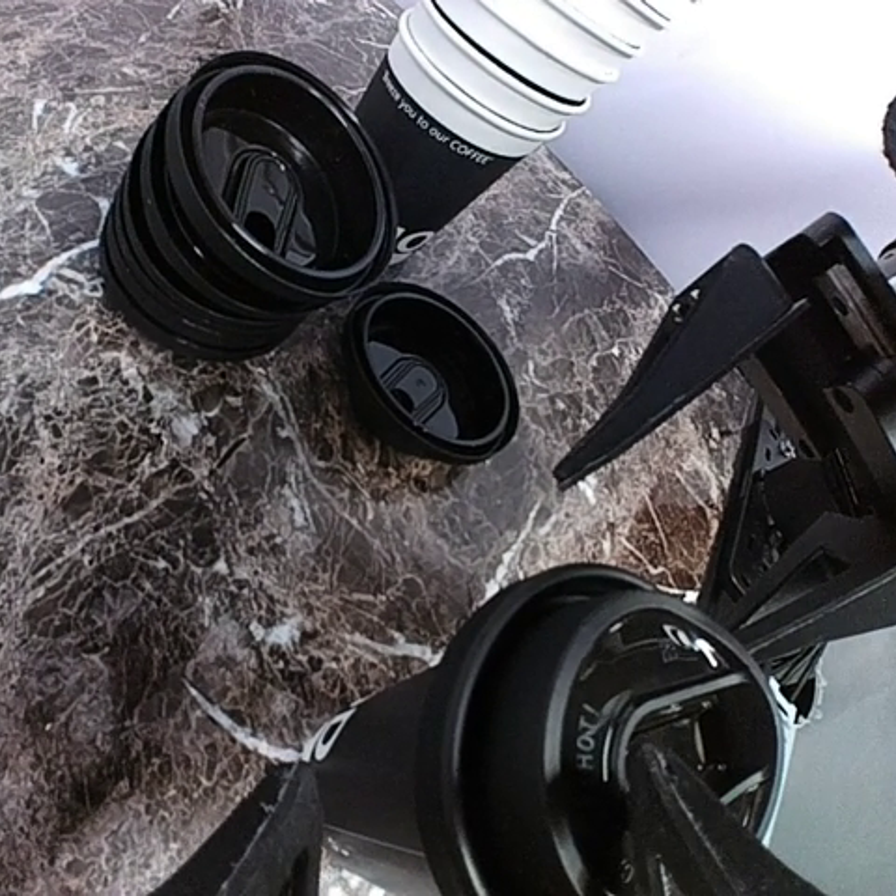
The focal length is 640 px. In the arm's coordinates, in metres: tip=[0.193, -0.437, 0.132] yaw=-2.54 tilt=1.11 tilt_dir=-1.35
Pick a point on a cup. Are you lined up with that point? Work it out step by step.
Cup: pixel (572, 747)
Where the gripper would land, going straight down: (477, 790)
Offset right in the picture ≈ 0.013 m
Offset up in the picture ≈ 0.007 m
Picture right, in the arm's axes = (cos(yaw), sin(yaw)) = (cos(-2.54), sin(-2.54)) = (-0.824, -0.566)
Picture up, in the arm's axes = (-sin(yaw), cos(yaw)) = (0.566, -0.824)
Move = offset right · picture right + offset up · picture up = 0.013 · (-0.824, -0.566) + 0.007 · (0.566, -0.824) = (-0.007, -0.013) m
New position = tip + move = (0.193, -0.437) + (-0.007, -0.013) = (0.186, -0.450) m
Distance to move = √((-0.007)² + (-0.013)²) = 0.015 m
Lined up (within 0.02 m)? 0.015 < 0.02, so yes
